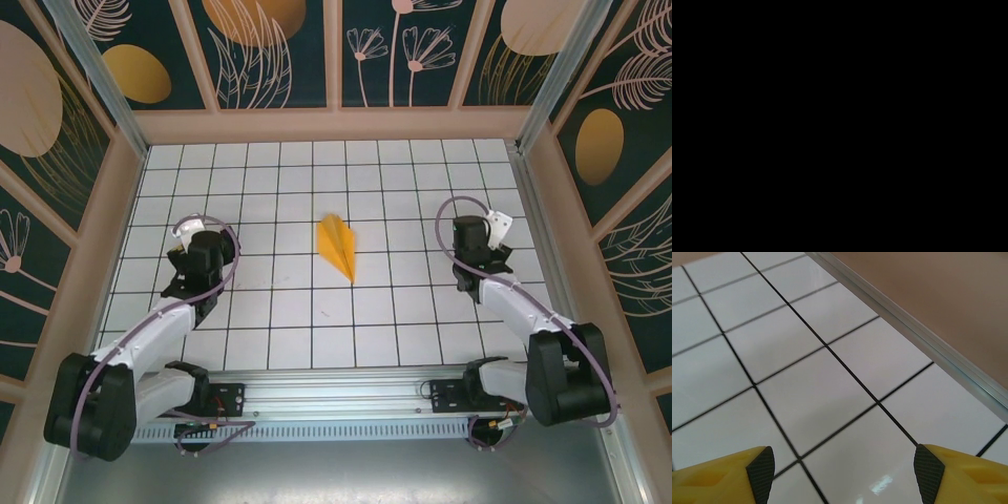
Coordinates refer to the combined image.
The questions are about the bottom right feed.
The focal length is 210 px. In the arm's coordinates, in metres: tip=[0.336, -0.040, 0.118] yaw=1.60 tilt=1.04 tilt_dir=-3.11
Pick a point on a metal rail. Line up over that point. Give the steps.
Metal rail: at (918, 336)
Where the gripper would land: (845, 486)
Error right in the picture ≈ 0.104 m
Error up in the picture ≈ 0.180 m
Picture right, in the arm's axes = (cos(yaw), sin(yaw)) = (cos(1.60), sin(1.60)) = (-0.029, 1.000)
Picture up, in the arm's axes = (-sin(yaw), cos(yaw)) = (-1.000, -0.029)
Move = error right × picture right + error up × picture up = 0.104 × (-0.029, 1.000) + 0.180 × (-1.000, -0.029) = (-0.183, 0.099) m
Goal = tip + move = (0.336, -0.040) + (-0.183, 0.099) = (0.153, 0.059) m
Distance to move = √((-0.183)² + 0.099²) = 0.208 m
Lined up before the move (within 0.02 m)? 0.208 ≥ 0.02, so no
